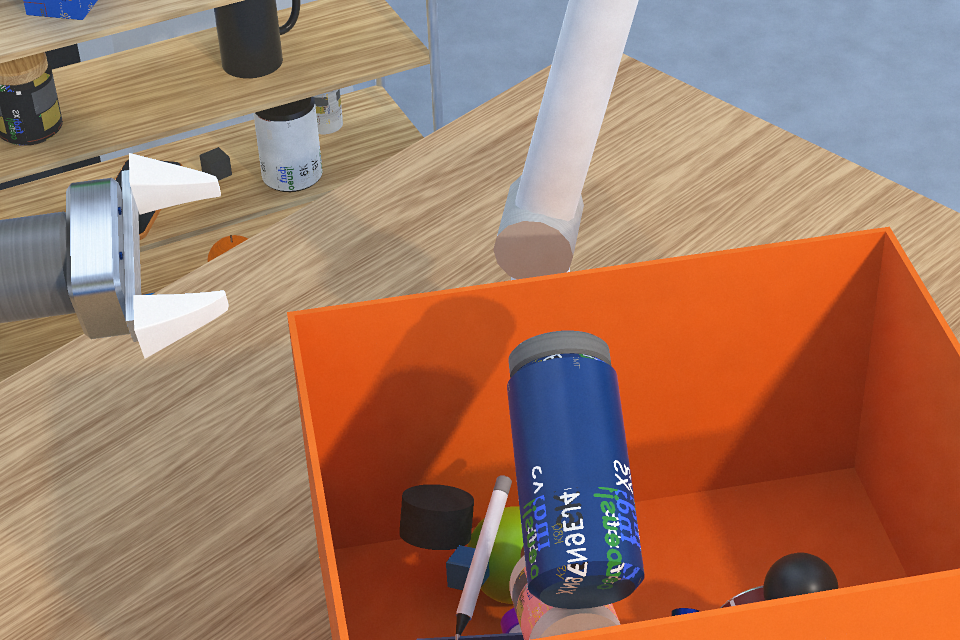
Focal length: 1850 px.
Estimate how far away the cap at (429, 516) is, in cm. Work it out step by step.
Real span ≈ 4.7 cm
Edge pixels: (401, 514), (471, 520)
Span in pixels = √((471 - 401)² + (520 - 514)²) = 70 px
Distance from the camera = focal length · real span / span in pixels = 1850 · 4.7 / 70 = 124.2 cm
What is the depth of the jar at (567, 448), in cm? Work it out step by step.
Real span ≈ 16.0 cm
Edge pixels: (552, 332), (589, 607)
Span in pixels = √((589 - 552)² + (607 - 332)²) = 277 px
Distance from the camera = focal length · real span / span in pixels = 1850 · 16.0 / 277 = 106.9 cm
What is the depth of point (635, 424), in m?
1.285
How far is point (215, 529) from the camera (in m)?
1.332
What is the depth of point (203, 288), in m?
1.547
